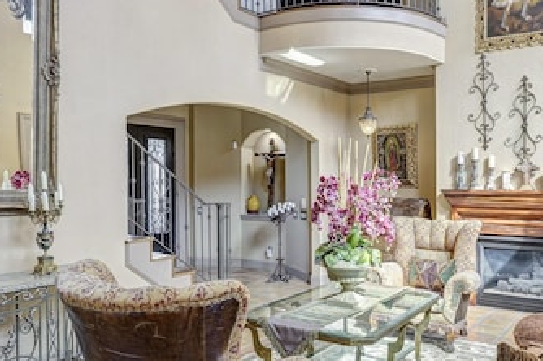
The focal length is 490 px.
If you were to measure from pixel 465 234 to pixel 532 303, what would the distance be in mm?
1386

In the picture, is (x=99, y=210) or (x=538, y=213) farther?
(x=538, y=213)

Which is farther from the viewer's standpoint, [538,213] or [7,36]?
[538,213]

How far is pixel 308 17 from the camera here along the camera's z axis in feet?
17.0

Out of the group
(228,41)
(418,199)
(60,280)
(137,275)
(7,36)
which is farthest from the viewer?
(418,199)

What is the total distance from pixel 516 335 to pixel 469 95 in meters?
3.32

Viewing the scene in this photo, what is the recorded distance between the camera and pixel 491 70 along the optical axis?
18.2ft

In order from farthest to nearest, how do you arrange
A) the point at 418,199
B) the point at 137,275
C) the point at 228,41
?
the point at 418,199 > the point at 228,41 > the point at 137,275

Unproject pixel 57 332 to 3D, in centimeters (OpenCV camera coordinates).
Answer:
(-151, 109, 370)

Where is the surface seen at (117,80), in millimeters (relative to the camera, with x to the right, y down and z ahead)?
(-1232, -818, 4131)

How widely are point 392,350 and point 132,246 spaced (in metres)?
2.35

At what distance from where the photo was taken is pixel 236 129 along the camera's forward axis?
326 inches

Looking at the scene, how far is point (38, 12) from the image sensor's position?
12.0 feet

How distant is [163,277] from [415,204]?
12.1ft

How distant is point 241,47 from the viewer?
530cm

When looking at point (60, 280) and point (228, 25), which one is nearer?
point (60, 280)

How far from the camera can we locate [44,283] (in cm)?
334

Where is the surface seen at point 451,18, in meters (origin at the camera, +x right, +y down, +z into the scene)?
(2.21, -1.98, 5.82)

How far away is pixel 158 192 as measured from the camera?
26.2ft

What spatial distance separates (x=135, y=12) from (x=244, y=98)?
1.50 m

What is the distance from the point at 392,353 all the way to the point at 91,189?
2587 millimetres

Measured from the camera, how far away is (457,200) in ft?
18.7

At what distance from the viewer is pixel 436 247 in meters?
4.92
